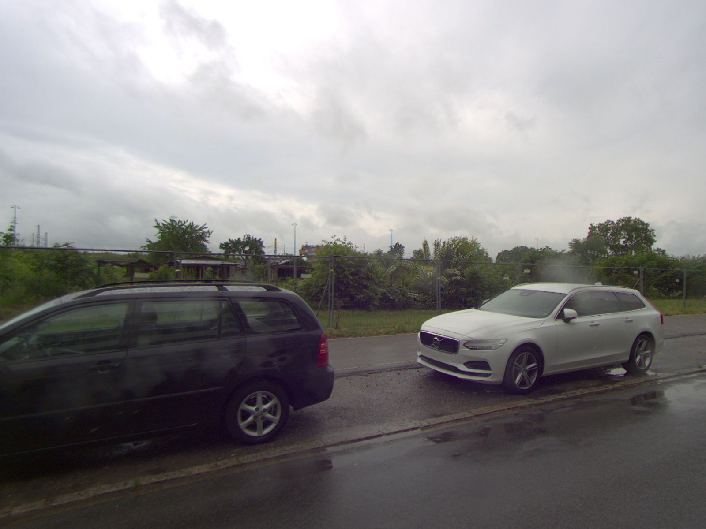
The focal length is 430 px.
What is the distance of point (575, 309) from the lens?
21.7 feet

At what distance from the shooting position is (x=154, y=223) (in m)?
67.5

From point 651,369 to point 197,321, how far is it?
7.21 m

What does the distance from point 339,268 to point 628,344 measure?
41.8ft

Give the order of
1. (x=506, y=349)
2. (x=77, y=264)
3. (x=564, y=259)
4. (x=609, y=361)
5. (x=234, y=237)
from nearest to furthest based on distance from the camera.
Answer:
(x=506, y=349)
(x=609, y=361)
(x=77, y=264)
(x=564, y=259)
(x=234, y=237)

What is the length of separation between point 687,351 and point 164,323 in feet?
32.2

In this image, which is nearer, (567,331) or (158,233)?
(567,331)

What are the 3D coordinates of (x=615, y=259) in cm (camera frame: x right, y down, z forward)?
(1961, -36, 3123)

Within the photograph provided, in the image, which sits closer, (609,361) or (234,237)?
(609,361)

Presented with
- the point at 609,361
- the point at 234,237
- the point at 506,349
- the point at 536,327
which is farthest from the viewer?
the point at 234,237

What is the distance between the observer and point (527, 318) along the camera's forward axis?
6.14 meters

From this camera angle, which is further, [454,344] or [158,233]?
[158,233]

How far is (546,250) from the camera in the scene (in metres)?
27.3

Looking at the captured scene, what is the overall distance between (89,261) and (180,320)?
48.8 feet

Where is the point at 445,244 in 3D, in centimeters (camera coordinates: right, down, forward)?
(469, -100, 2165)

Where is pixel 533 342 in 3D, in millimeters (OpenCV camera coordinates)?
(2538, 1050, 5944)

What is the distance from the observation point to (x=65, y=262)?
17.0 meters

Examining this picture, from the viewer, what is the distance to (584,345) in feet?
21.4

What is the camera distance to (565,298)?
20.8 feet

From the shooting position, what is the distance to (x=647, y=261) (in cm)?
3140

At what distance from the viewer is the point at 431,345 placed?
6.29m

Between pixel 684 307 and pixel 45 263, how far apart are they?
2589 centimetres

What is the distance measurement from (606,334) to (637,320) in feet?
3.20
